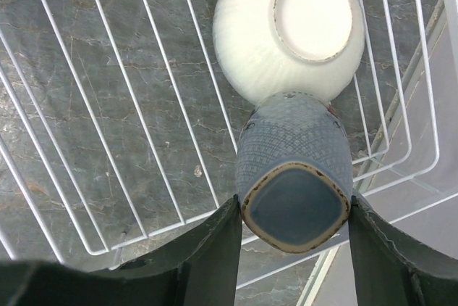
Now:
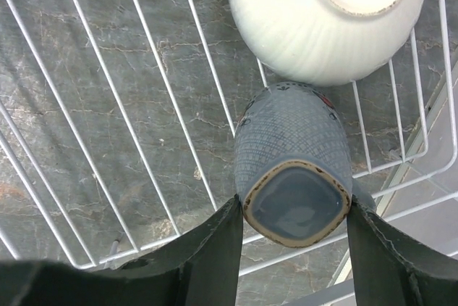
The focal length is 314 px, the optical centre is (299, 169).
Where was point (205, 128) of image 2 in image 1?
[204, 132]
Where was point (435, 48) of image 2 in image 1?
[390, 68]
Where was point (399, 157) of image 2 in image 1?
[366, 155]
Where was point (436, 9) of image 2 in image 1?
[388, 38]
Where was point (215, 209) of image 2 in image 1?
[213, 204]
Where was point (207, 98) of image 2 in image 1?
[206, 107]
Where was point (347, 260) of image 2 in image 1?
[327, 249]
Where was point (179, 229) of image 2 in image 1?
[183, 219]
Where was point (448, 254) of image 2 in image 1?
[405, 215]
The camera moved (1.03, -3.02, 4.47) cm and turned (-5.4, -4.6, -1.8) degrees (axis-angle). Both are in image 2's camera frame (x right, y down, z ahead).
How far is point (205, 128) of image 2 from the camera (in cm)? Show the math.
Same point in image 1: (204, 132)
Lens distortion: small
With the camera's turn undone = (204, 132) rotated by (5.4, 4.6, 1.8) degrees = (231, 100)
Parallax in y = 100 - 128 = -28 px
Pixels from centre = 100 - 169 = -69 px
Depth = (focal length * move down - pixels from centre * move ahead) / parallax = (314 * (-3.02) - (-69) * 4.47) / (-28) = (-948.28 - (-308.43)) / (-28) = -639.85 / (-28) = 22.9 cm
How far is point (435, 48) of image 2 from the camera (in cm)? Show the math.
Same point in image 1: (390, 68)
Lens distortion: small
With the camera's turn undone = (390, 68) rotated by (5.4, 4.6, 1.8) degrees = (426, 34)
Parallax in y = 34 - 48 = -14 px
Pixels from centre = 34 - 169 = -135 px
Depth = (focal length * move down - pixels from centre * move ahead) / parallax = (314 * (-3.02) - (-135) * 4.47) / (-14) = (-948.28 - (-603.45)) / (-14) = -344.83 / (-14) = 24.6 cm
